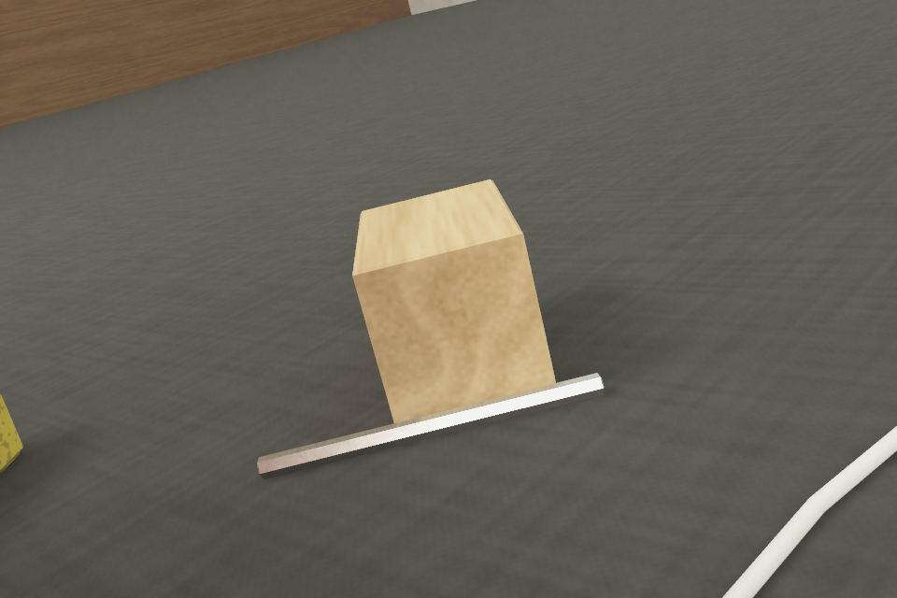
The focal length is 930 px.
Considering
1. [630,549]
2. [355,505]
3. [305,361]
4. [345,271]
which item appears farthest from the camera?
[345,271]

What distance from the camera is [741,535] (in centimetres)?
15.6

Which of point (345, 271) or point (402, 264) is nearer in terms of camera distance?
point (402, 264)

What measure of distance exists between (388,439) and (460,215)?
0.197ft

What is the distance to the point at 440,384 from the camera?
0.219 metres

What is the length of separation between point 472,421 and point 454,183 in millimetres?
285

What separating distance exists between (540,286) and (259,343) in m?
0.096

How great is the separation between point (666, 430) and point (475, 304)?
0.051 metres

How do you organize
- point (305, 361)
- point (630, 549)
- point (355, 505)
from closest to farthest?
point (630, 549), point (355, 505), point (305, 361)

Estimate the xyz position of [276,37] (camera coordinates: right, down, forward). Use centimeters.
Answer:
(-73.5, -111.3, 398.3)

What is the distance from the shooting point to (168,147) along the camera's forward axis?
1.057 metres

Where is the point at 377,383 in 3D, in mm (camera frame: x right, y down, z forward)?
(-19, 23, 256)

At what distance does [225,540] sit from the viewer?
0.640 ft

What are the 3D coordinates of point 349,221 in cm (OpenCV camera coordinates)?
(-4.8, -3.8, 45.9)

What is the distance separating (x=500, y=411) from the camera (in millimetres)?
215

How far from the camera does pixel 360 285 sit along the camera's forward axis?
21.1cm

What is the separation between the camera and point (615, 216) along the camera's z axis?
1.169 ft

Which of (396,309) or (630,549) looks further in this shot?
(396,309)

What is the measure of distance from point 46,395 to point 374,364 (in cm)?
12.3

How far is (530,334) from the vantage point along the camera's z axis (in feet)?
0.712

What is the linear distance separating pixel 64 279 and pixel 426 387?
1.106 ft

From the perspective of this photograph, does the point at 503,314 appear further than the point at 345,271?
No

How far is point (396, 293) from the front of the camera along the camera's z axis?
0.695 feet
